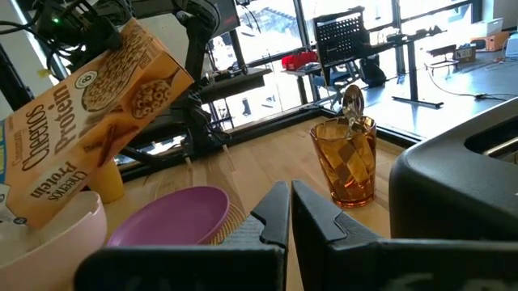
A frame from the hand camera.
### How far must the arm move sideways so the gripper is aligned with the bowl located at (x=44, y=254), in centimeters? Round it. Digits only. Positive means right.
-27

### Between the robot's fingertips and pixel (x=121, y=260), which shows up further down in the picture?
Pixel (x=121, y=260).

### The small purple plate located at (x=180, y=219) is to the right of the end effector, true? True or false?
False.

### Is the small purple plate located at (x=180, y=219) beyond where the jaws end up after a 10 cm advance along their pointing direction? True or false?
True.

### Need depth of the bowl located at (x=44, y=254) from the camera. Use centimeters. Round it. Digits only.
31

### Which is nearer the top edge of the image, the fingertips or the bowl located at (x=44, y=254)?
The fingertips.

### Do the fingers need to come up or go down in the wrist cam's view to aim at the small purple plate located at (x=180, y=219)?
down

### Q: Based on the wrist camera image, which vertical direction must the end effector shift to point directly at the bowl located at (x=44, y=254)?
down

